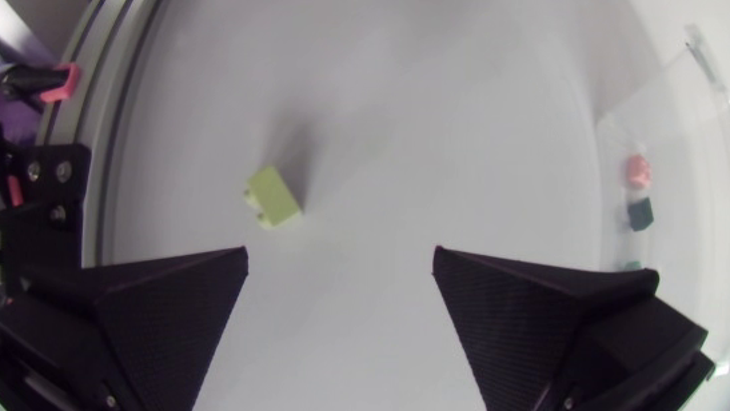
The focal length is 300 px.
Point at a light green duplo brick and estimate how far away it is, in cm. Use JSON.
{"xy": [268, 196], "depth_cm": 16.6}
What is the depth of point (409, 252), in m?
0.199
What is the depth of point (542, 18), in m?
0.284
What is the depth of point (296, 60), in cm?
22.4
